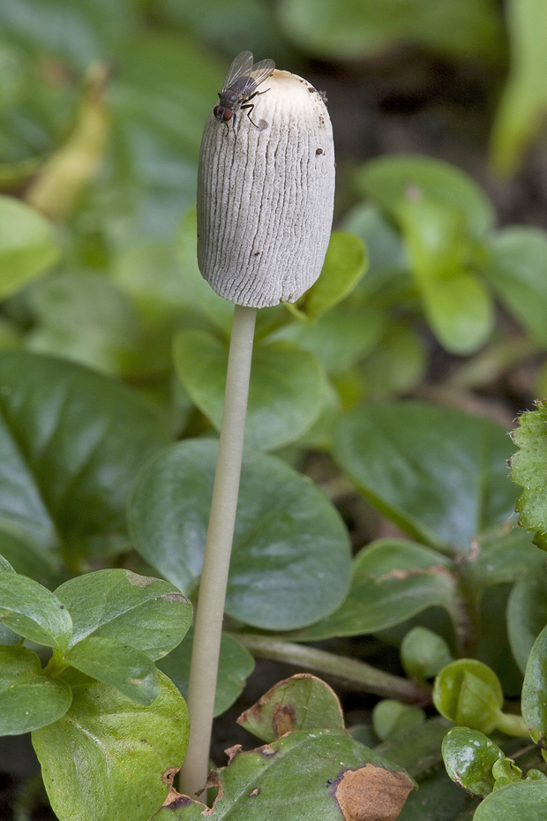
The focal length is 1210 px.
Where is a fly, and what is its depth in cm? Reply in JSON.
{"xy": [242, 86], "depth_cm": 10.2}
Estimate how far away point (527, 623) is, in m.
0.13
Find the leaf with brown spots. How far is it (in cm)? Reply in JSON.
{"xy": [302, 782], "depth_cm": 11.6}
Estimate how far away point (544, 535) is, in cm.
11.7
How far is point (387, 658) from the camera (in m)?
0.15
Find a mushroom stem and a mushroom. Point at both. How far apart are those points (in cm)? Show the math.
Mushroom stem: at (216, 552), depth ≈ 11.7 cm
Mushroom: at (250, 269), depth ≈ 10.8 cm
Difference in the image plane ≈ 2.7 cm
Depth difference = 11.7 - 10.8 = 0.9 cm
Straight-line distance = √(difference in the image plane² + depth difference²) = √(2.7² + 0.9²) = 2.8 cm
